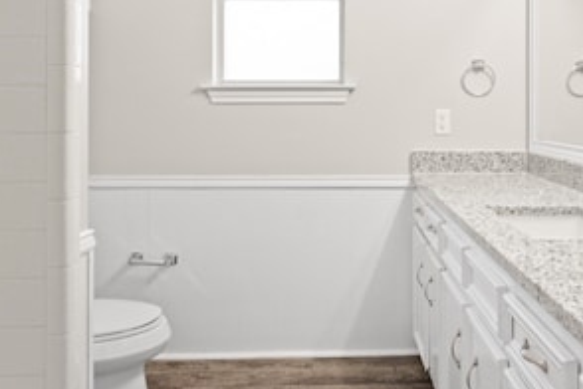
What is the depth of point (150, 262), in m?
3.088
